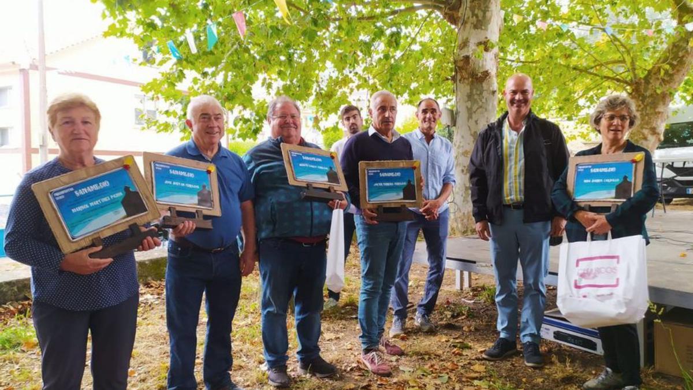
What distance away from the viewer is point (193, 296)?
2.79 m

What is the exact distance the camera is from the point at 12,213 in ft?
6.57

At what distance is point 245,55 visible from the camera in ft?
20.4

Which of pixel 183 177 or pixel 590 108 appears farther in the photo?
pixel 590 108

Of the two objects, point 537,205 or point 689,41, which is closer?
point 537,205

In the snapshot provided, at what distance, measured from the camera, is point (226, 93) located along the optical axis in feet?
20.5

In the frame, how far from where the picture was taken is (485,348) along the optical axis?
3982 mm

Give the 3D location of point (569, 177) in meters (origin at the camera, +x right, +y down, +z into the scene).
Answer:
(1.47, -0.11, 3.06)

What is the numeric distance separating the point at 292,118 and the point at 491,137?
1560 millimetres

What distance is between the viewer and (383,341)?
3.86m

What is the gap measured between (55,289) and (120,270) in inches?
10.9

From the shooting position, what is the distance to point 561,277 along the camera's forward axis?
9.51 ft

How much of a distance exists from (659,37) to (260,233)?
35.9ft

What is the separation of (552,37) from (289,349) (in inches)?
272

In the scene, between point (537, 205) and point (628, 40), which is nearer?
point (537, 205)

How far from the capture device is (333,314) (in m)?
5.03

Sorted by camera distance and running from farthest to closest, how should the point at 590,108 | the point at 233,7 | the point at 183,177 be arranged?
the point at 590,108 > the point at 233,7 > the point at 183,177

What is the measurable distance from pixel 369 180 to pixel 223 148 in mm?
1073

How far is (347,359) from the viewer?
12.4 ft

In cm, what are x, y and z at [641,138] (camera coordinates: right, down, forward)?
(700, -134, 1099)

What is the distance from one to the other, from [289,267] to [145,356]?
5.80 ft

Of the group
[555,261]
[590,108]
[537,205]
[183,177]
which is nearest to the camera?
[183,177]

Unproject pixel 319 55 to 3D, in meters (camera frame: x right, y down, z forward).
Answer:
(-0.44, -2.31, 7.67)
